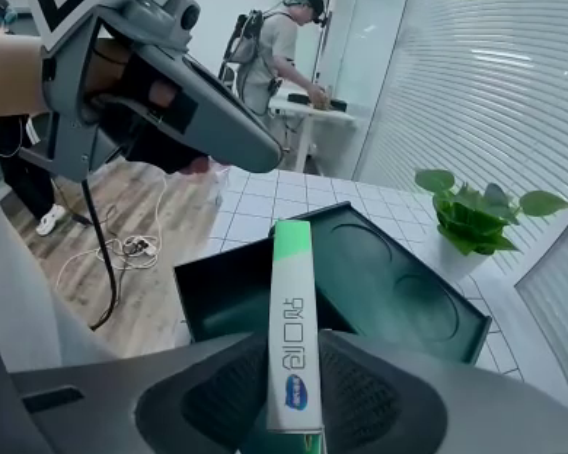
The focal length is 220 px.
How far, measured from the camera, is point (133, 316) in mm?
943

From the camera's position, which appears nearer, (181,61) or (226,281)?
(181,61)

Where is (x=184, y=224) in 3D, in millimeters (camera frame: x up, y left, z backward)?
(15, 724, -1527)

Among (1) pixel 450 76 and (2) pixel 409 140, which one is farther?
(2) pixel 409 140

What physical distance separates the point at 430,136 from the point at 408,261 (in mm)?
721

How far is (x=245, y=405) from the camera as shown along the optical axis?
7.6cm

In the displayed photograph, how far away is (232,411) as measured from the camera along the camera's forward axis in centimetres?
6.9

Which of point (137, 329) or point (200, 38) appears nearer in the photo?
point (137, 329)

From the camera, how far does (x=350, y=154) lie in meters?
1.560

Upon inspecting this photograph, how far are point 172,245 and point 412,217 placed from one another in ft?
4.498

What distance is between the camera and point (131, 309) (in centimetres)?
97.1

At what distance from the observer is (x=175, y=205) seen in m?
1.685

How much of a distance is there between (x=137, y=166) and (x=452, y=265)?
267.8 cm

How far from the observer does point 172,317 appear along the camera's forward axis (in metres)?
0.986

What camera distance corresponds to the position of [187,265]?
215mm

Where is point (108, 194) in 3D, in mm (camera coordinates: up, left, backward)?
(285, 1563, -1666)

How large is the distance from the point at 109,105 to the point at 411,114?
1.076 metres

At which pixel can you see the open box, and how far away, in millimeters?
(401,283), 225 millimeters
